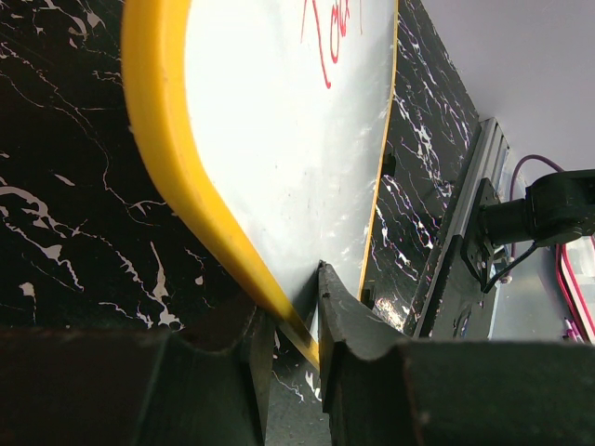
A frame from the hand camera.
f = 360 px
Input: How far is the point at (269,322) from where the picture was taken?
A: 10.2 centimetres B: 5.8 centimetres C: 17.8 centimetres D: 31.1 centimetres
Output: A
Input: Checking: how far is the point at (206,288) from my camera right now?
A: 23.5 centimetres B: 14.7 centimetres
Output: A
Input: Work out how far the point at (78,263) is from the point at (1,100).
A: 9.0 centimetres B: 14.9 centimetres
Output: A
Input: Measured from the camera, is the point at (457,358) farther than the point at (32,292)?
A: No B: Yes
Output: A
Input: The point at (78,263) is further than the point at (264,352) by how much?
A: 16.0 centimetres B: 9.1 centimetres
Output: B
